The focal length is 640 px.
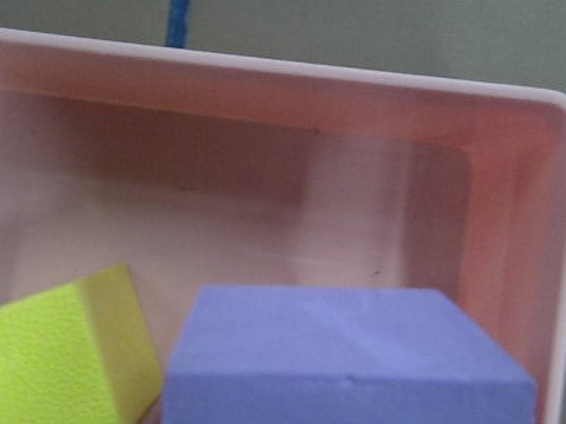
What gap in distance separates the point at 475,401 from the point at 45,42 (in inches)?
6.56

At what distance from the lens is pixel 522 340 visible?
0.221m

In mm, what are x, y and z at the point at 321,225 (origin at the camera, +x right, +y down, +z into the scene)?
(18, 6, 299)

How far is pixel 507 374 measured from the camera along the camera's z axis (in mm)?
109

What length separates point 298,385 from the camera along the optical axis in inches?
4.19

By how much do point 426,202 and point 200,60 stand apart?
14.0 cm

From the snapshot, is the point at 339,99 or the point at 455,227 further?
the point at 455,227

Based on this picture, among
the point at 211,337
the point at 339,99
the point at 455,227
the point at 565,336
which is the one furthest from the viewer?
the point at 455,227

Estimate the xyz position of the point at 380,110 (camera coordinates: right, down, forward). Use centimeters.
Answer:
(3.6, -3.8, 23.8)

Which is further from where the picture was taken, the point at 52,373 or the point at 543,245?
the point at 52,373

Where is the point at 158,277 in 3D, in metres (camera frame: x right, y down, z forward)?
(-0.059, 0.031, 0.305)

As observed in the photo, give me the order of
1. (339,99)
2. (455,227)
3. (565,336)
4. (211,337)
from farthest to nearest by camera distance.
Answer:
(455,227)
(339,99)
(565,336)
(211,337)

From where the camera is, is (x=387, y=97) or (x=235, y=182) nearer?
(x=387, y=97)

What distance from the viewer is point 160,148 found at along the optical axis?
0.303 metres

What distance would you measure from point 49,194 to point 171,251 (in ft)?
0.215

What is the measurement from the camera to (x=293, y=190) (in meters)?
0.300

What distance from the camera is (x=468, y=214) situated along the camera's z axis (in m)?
0.295

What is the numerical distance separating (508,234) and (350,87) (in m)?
0.090

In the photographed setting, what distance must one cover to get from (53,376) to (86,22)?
0.165 m

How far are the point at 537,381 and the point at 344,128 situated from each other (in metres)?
0.132

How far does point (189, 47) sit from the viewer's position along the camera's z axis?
0.302 m

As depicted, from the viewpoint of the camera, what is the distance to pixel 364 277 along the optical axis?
0.299 metres

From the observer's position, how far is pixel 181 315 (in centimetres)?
30.5
